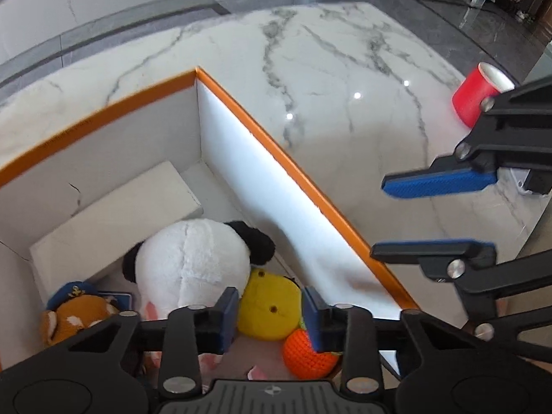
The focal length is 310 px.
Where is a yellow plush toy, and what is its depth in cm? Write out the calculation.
Position in the image: (270, 307)
Edge pixels: (260, 339), (282, 276)
Size in pixels = √((282 - 260)² + (339 - 276)²) = 67 px
True size ≈ 5.2 cm
Distance = focal length · true size / size in pixels = 310 · 5.2 / 67 = 24.1 cm
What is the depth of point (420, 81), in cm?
44.5
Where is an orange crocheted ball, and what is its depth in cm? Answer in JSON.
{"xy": [302, 361], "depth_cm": 19.9}
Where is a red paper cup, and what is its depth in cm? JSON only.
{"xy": [486, 80], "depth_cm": 33.5}
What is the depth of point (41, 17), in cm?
92.0
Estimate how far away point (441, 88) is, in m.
0.448
